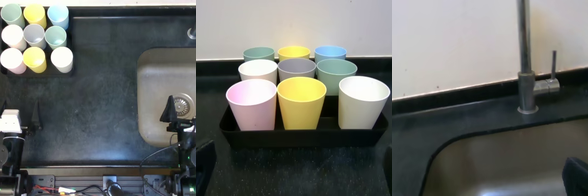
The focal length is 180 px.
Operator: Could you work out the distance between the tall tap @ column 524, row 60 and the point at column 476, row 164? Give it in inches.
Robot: 10.3
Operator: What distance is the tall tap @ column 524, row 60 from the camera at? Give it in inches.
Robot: 15.5
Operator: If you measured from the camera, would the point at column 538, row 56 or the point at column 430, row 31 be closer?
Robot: point at column 430, row 31
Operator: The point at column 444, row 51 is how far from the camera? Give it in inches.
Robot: 17.9
